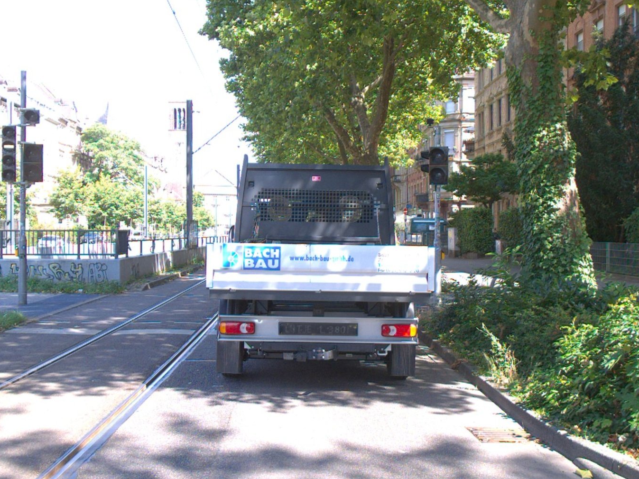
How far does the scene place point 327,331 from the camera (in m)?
7.31

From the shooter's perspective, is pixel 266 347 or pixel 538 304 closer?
pixel 266 347

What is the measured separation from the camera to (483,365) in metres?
8.23

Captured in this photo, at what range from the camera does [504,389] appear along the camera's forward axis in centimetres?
717

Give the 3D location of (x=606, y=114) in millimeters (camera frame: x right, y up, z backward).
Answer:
(9710, 4049, -26021)

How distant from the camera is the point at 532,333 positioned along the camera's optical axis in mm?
8170

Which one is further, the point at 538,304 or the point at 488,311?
the point at 488,311

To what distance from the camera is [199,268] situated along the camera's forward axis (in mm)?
31602

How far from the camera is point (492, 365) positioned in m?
8.17

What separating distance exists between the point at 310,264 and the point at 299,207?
2510 mm

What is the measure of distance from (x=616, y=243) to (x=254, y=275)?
21.9m

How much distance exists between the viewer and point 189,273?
2820 centimetres

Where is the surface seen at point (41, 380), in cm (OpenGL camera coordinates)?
(-285, -138, -785)

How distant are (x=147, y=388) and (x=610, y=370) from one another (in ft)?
14.0

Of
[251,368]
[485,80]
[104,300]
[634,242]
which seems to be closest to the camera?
[251,368]

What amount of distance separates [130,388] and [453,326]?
4.83m

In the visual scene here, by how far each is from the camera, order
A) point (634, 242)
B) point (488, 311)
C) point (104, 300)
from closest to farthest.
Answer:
point (488, 311), point (104, 300), point (634, 242)

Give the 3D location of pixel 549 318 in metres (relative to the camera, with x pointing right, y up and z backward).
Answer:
(2.41, -0.80, -8.08)

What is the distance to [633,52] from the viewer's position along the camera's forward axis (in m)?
26.2

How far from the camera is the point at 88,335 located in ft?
37.0

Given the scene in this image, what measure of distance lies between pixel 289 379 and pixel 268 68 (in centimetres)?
1711

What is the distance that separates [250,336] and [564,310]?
10.6ft
